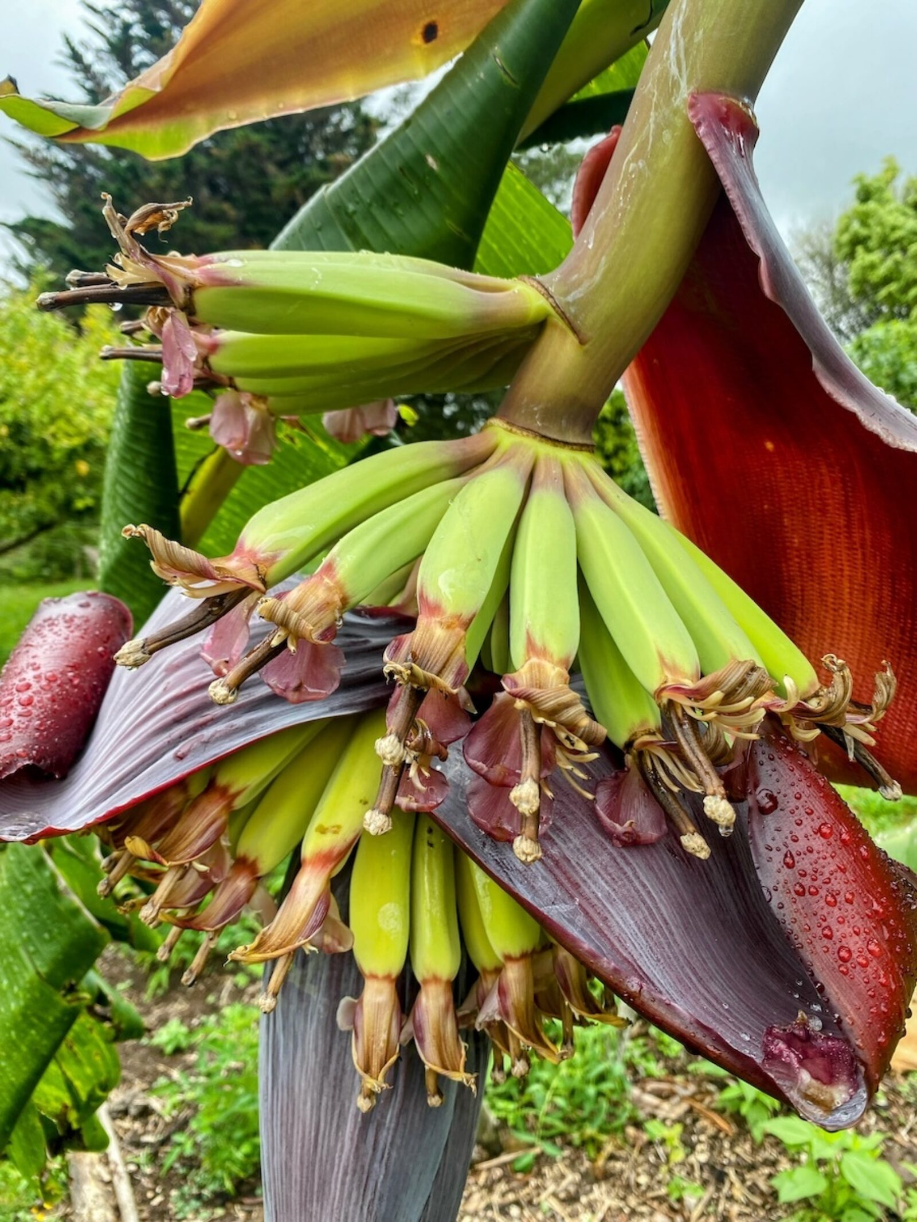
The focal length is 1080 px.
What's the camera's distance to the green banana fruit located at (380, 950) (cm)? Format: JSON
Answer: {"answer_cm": 36.4}
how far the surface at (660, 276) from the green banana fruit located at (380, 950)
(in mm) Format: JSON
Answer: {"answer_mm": 246}
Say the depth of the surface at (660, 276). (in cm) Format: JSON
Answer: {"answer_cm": 36.6}
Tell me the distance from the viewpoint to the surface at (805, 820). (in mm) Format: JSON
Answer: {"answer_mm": 334}
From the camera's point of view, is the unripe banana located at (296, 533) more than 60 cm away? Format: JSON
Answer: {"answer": false}
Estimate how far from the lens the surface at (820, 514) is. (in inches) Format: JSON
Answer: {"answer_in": 16.3}
